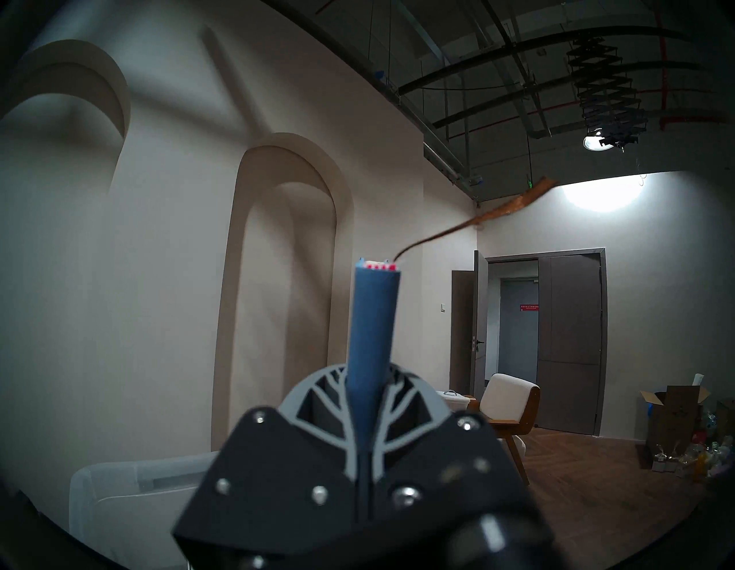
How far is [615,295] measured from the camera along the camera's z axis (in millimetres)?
2725

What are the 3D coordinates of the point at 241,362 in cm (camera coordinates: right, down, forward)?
(-64.4, 41.3, 142.7)

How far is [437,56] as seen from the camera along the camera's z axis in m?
3.402

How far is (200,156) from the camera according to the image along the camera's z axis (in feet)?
3.735

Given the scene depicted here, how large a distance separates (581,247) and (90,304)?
4.210 meters

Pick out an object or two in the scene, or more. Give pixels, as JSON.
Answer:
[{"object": "reddish-brown ribbon", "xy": [497, 213]}]

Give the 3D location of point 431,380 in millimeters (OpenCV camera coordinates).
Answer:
(722, 1015, 2894)

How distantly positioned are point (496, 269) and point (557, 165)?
2.086m

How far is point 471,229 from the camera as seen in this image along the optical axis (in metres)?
3.884

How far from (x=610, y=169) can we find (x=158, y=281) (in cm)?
551.7

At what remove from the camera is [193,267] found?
1114 mm

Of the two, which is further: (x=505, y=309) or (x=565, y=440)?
(x=505, y=309)

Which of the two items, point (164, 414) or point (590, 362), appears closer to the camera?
point (164, 414)

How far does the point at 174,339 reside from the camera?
3.431ft

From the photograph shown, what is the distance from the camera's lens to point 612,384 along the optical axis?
2.620 m

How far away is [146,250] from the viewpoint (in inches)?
38.69

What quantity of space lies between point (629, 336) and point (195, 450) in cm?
392.6

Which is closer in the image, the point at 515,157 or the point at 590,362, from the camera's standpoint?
the point at 590,362
